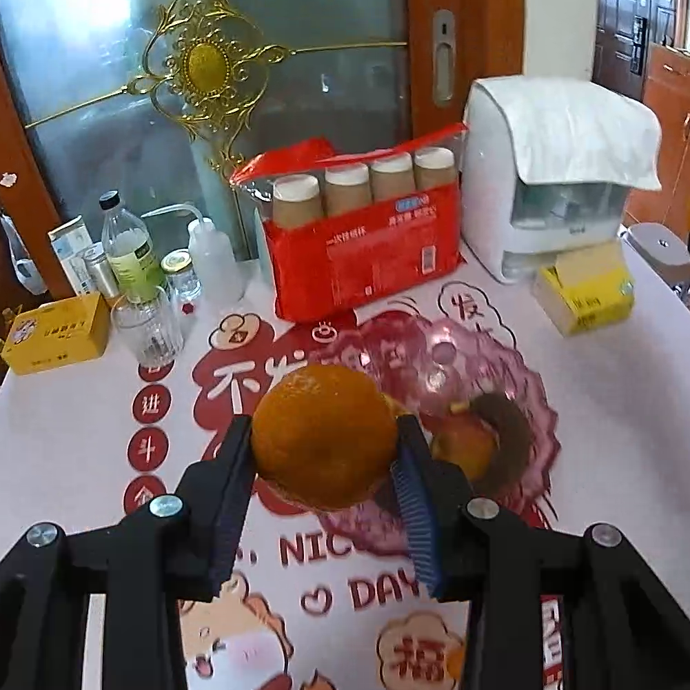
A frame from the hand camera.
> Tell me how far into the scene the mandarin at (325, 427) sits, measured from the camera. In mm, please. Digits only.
101
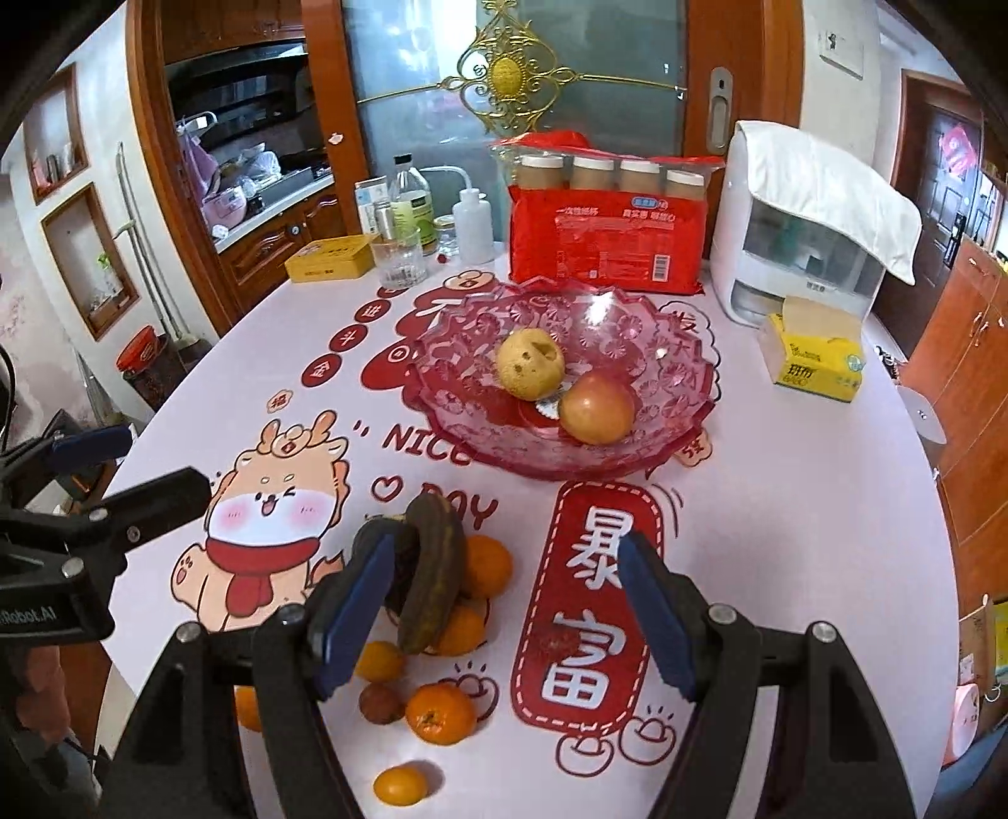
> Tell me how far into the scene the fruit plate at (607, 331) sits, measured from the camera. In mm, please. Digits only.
410
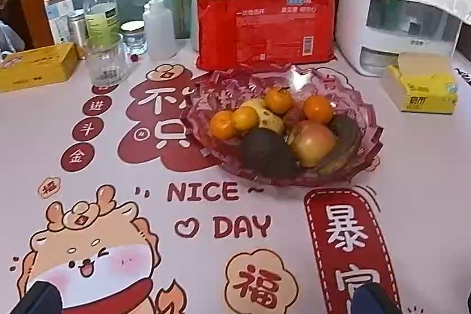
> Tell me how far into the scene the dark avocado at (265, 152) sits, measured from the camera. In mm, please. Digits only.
416
